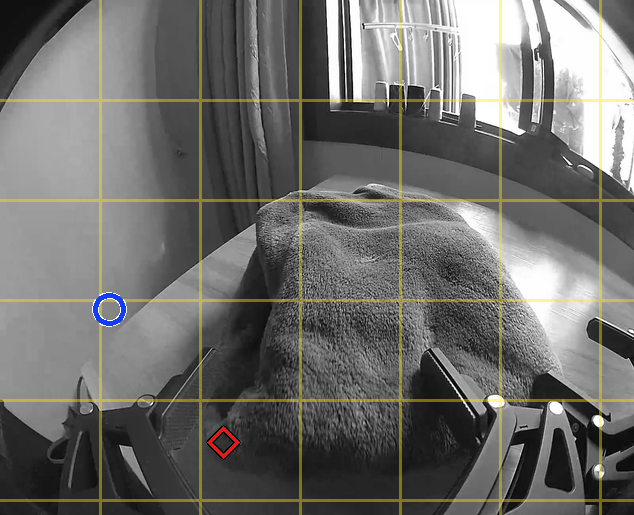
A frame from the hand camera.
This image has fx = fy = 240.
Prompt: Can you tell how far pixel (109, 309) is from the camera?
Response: Roughly 657 millimetres

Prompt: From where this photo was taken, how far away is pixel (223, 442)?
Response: Roughly 84 millimetres

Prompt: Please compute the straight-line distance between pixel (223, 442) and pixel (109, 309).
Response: Roughly 923 millimetres

